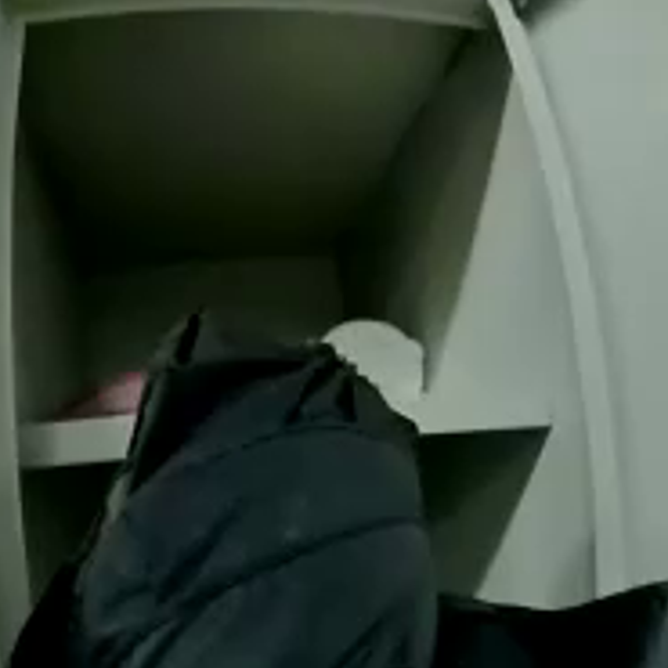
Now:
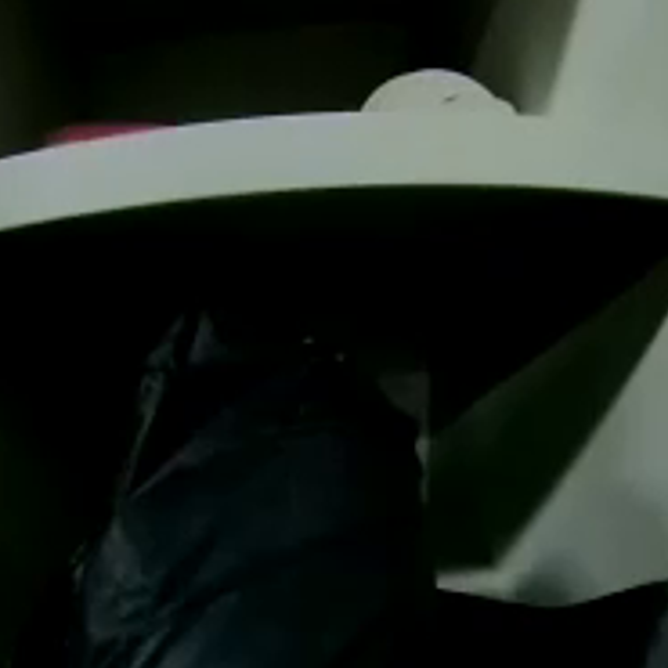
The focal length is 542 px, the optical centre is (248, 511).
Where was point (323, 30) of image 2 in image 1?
[267, 269]
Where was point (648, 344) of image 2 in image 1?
[511, 514]
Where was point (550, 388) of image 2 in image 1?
[453, 544]
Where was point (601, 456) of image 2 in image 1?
[492, 588]
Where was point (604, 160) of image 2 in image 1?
[473, 419]
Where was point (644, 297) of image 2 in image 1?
[506, 485]
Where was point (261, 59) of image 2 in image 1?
[220, 291]
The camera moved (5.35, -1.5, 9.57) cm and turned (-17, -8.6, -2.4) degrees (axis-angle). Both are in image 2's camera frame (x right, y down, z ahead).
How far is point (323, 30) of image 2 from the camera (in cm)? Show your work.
In image 1: (267, 269)
Lens distortion: too large to triangulate
Estimated depth ≈ 39.2 cm
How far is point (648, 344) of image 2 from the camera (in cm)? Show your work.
In image 1: (511, 514)
Lens distortion: too large to triangulate
Estimated depth ≈ 16.9 cm
